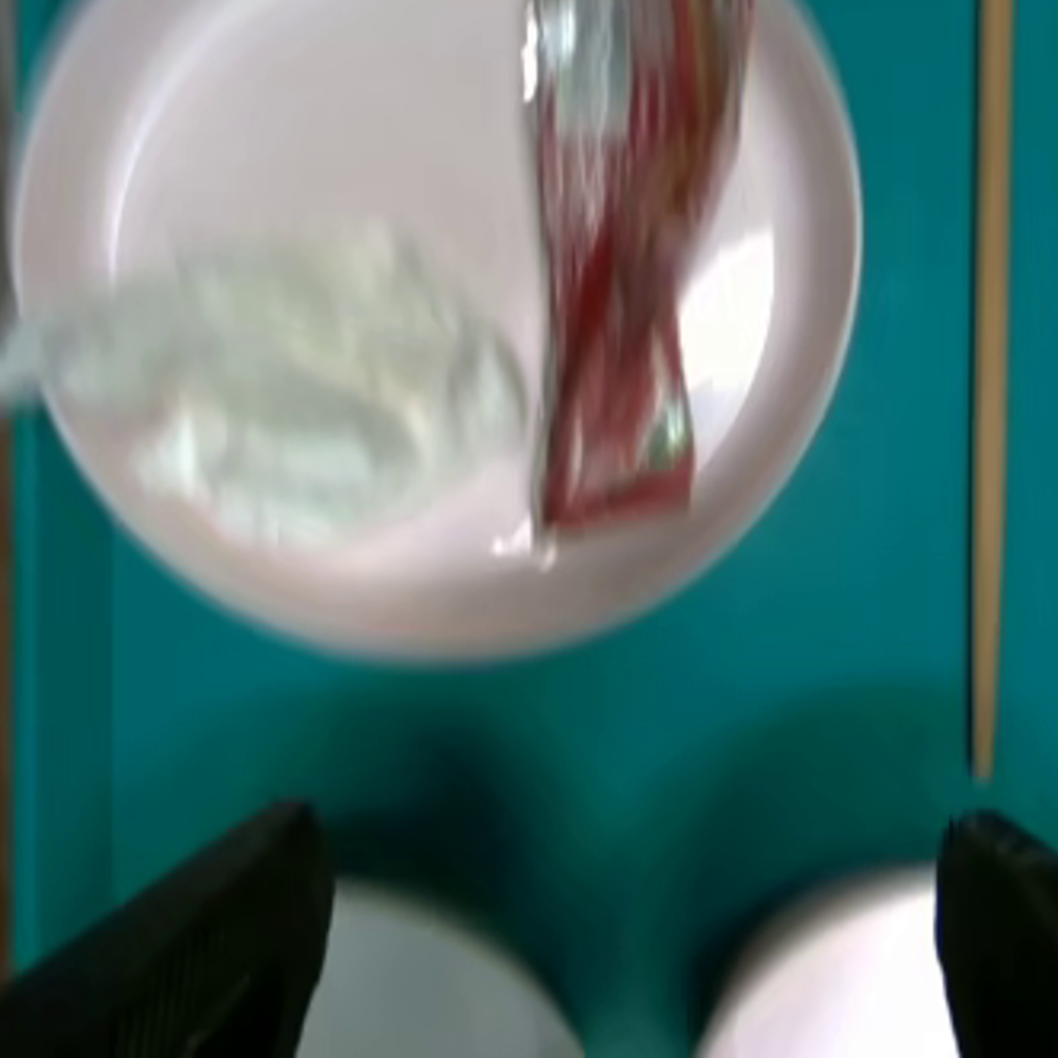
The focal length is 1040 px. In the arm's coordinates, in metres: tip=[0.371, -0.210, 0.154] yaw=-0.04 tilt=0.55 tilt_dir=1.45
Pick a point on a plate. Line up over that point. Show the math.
Plate: at (276, 100)
Spot straight below the gripper: (601, 688)
Error right in the image ≈ -0.079 m
Error up in the image ≈ 0.136 m
Image right, in the arm's axes = (cos(yaw), sin(yaw)) = (cos(-0.04), sin(-0.04)) = (0.999, -0.040)
Image up, in the arm's axes = (-sin(yaw), cos(yaw)) = (0.040, 0.999)
Move = error right × image right + error up × image up = -0.079 × (0.999, -0.040) + 0.136 × (0.040, 0.999) = (-0.073, 0.139) m
Target = tip + move = (0.371, -0.210) + (-0.073, 0.139) = (0.298, -0.071) m
Length of the move = √((-0.073)² + 0.139²) = 0.157 m
Lined up before the move (within 0.02 m)? 0.157 ≥ 0.02, so no
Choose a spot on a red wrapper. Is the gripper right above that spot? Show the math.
Red wrapper: at (640, 23)
Spot straight below the gripper: (601, 688)
Error right in the image ≈ 0.005 m
Error up in the image ≈ 0.145 m
Image right, in the arm's axes = (cos(yaw), sin(yaw)) = (cos(-0.04), sin(-0.04)) = (0.999, -0.040)
Image up, in the arm's axes = (-sin(yaw), cos(yaw)) = (0.040, 0.999)
Move = error right × image right + error up × image up = 0.005 × (0.999, -0.040) + 0.145 × (0.040, 0.999) = (0.011, 0.145) m
Target = tip + move = (0.371, -0.210) + (0.011, 0.145) = (0.382, -0.065) m
Length of the move = √(0.011² + 0.145²) = 0.145 m
Lined up (within 0.02 m)? 0.145 ≥ 0.02, so no
